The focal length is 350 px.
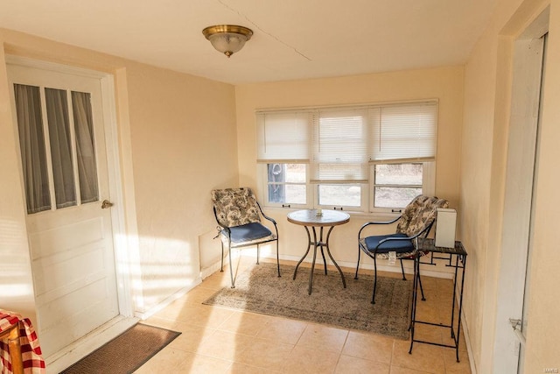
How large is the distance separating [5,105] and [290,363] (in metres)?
2.46

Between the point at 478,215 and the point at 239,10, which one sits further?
the point at 478,215

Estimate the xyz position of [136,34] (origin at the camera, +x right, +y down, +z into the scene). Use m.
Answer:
(-0.93, -0.99, 2.26)

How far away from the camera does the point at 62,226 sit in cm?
259

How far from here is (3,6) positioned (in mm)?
1759

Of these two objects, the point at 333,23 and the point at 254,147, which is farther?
the point at 254,147

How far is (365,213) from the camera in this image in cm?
403

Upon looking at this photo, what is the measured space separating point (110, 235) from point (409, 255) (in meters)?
2.65

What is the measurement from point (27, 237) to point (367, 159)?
10.4 feet

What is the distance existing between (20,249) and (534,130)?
2981 mm

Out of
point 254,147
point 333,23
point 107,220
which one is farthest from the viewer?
point 254,147

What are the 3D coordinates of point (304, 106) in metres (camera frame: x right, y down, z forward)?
(0.28, -0.95, 4.09)

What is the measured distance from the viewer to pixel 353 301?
10.9 ft

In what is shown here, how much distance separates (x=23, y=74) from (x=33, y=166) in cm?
62

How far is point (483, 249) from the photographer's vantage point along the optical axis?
6.88 ft

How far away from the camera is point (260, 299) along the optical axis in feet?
11.3

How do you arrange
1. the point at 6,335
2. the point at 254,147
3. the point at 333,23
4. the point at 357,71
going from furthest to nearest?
1. the point at 254,147
2. the point at 357,71
3. the point at 333,23
4. the point at 6,335

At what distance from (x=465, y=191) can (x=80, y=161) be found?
3.19m

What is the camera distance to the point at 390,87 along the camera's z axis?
371cm

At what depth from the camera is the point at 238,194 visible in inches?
166

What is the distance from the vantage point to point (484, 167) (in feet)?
6.94

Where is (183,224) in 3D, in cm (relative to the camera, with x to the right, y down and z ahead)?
(-99, 39, 356)

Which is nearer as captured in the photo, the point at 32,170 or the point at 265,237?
the point at 32,170
